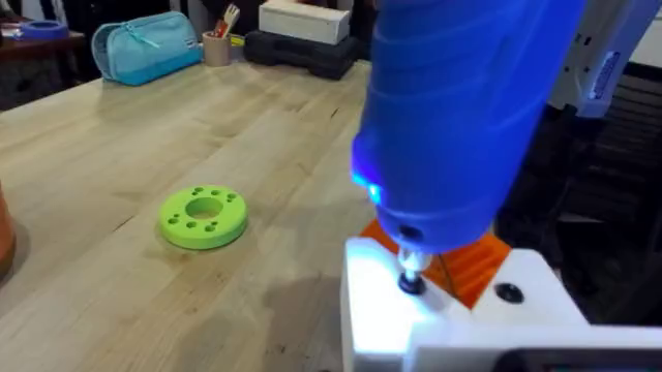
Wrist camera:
Of the screwdriver near x=455, y=114 and the point at x=95, y=275, the one nearer the lens is the screwdriver near x=455, y=114.
Of the light-green disc near x=203, y=217 and the point at x=184, y=151, the one farther from the camera is the point at x=184, y=151.
Of the point at x=337, y=251 and the point at x=232, y=146, nearest the camera position is the point at x=337, y=251.
Relative to the camera, the point at x=218, y=282 sits at a depth of 34.9 centimeters.
Seen from the camera, the point at x=277, y=303 lies at a depth of 33.8 centimeters.
Looking through the camera, the point at x=278, y=248 is about 39.4 centimeters away.
Measured point to point, the light-green disc near x=203, y=217 and the point at x=95, y=275 are 11.3 centimeters apart.
